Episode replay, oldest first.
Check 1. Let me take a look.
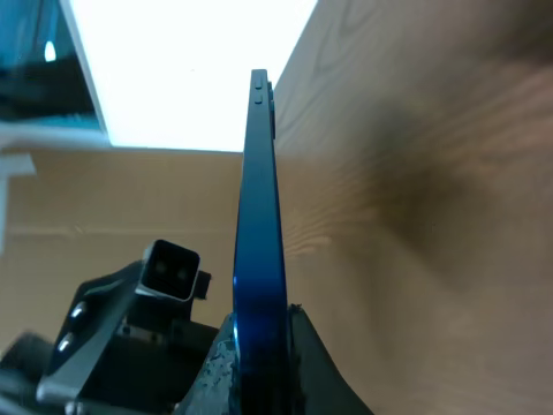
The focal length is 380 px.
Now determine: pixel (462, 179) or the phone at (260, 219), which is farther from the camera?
pixel (462, 179)
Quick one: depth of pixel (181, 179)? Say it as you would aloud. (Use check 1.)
ninety-three centimetres
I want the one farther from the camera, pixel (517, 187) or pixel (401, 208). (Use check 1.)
pixel (401, 208)
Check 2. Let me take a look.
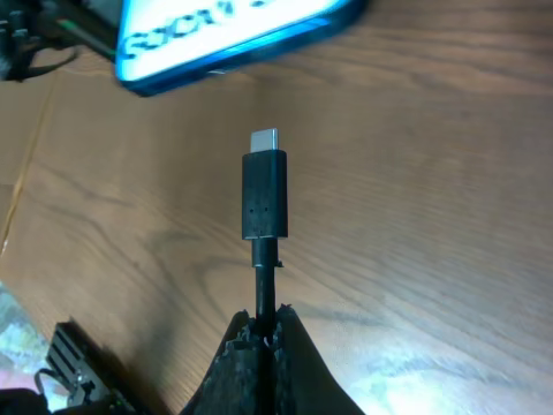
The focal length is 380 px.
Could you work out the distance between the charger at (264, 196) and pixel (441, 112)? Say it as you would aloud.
twenty-four centimetres
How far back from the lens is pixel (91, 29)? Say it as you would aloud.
fifteen centimetres
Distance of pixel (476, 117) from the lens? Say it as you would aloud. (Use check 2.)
twenty-seven centimetres
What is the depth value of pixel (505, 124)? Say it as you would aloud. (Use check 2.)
twenty-six centimetres
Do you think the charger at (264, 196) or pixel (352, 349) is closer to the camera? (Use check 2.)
the charger at (264, 196)
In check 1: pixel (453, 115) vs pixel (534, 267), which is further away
pixel (453, 115)
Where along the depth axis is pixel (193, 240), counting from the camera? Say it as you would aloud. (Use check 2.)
forty-two centimetres
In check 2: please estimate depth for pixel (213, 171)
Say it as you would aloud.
forty-two centimetres
